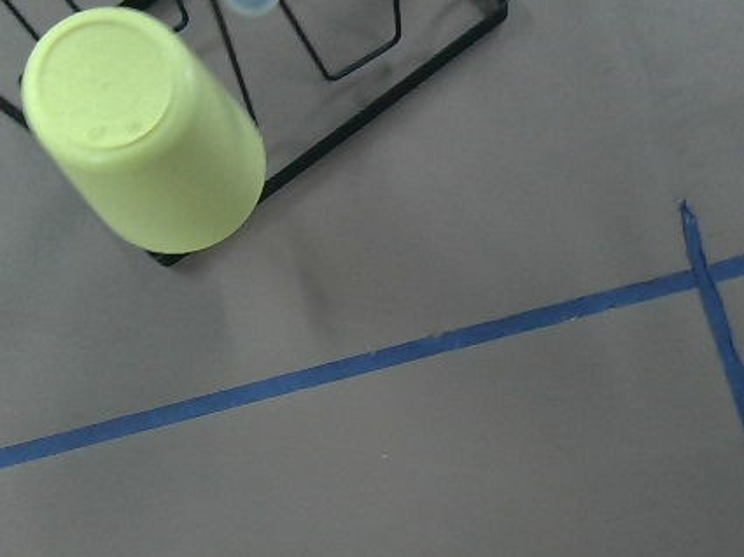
[request] What is the true length of the yellow cup, not its size in pixels? Roughly is fine.
[reply] ~10cm
[request] How wide is the yellow cup where the fingers would close on it? Roughly is fine.
[reply] ~6cm
[request] Give the depth of the yellow cup relative to the camera. Roughly is fine.
[reply] ~27cm
